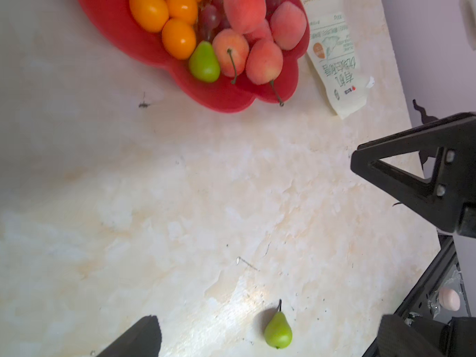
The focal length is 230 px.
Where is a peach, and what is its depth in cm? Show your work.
Position in the image: (246, 13)
Endpoints: (226, 17), (265, 17)
Size in the image = 265 − 226 = 39 px
Actual size ≈ 3.8 cm
Depth = focal length × actual size ÷ size in the image = 230 × 3.8 ÷ 39 = 22.4 cm
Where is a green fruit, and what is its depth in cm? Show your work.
Position in the image: (204, 67)
Endpoints: (189, 68), (216, 58)
Size in the image = √((216 − 189)² + (68 − 58)²) = 29 px
Actual size ≈ 3.0 cm
Depth = focal length × actual size ÷ size in the image = 230 × 3.0 ÷ 29 = 23.8 cm
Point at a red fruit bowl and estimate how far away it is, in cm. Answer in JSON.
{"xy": [225, 97], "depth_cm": 23.7}
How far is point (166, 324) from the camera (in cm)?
22.1
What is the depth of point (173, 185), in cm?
23.6
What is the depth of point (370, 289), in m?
0.407
